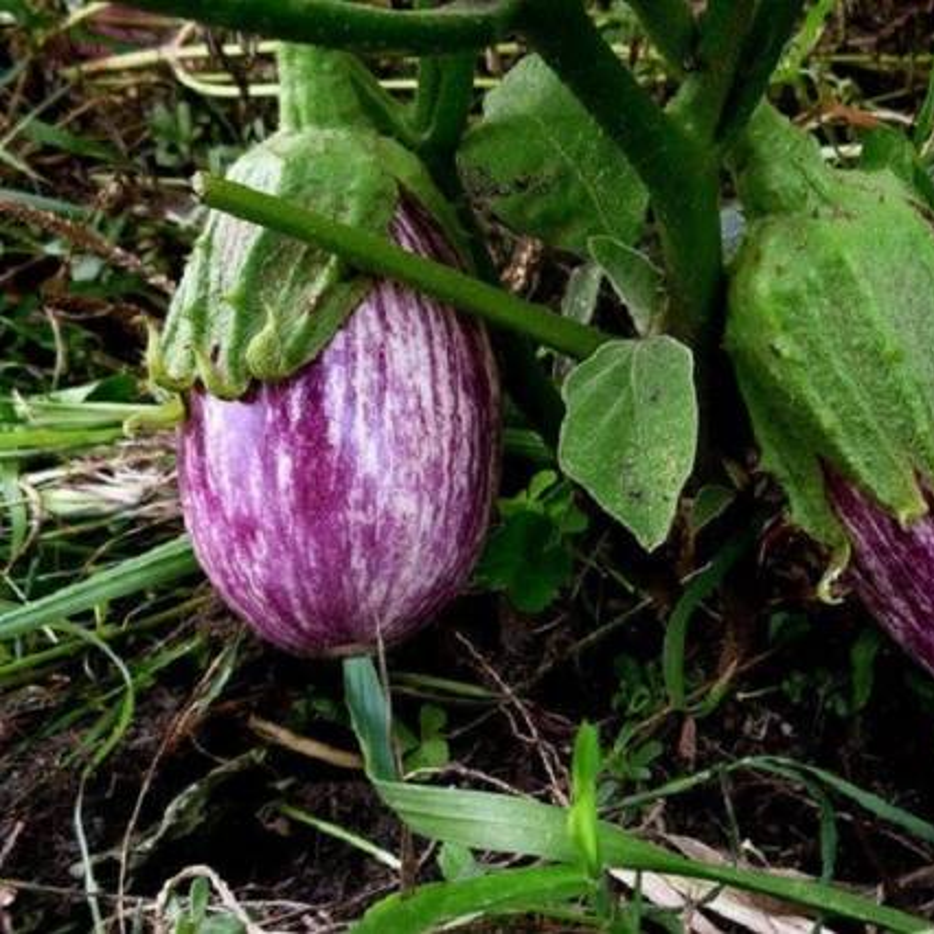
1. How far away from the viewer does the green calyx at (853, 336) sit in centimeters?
Approx. 61.8 cm.
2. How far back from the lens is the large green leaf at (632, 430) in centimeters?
Approx. 62.4 cm.
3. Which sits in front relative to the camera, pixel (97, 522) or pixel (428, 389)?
Pixel (428, 389).
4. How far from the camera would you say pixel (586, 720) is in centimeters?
Approx. 72.1 cm.
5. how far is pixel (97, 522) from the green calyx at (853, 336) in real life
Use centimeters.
Approx. 27.4 cm.
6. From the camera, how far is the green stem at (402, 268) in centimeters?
Approx. 62.8 cm.
